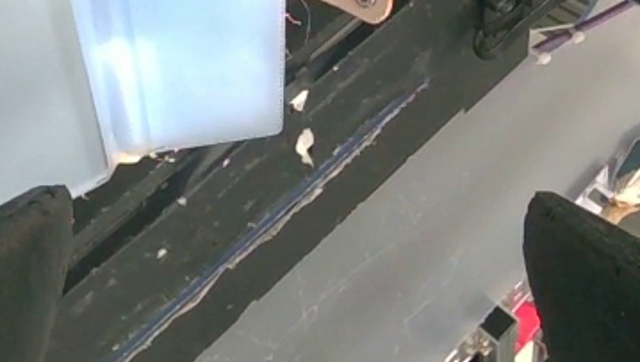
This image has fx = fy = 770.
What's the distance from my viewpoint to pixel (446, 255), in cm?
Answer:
The depth is 63.2 cm.
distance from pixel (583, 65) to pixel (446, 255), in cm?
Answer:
18.7 cm
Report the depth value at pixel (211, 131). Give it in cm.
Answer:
Pixel (211, 131) sits about 29.7 cm away.
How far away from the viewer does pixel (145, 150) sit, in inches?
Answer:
Roughly 11.7 in from the viewpoint.
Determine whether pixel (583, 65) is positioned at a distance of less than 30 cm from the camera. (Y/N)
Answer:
N
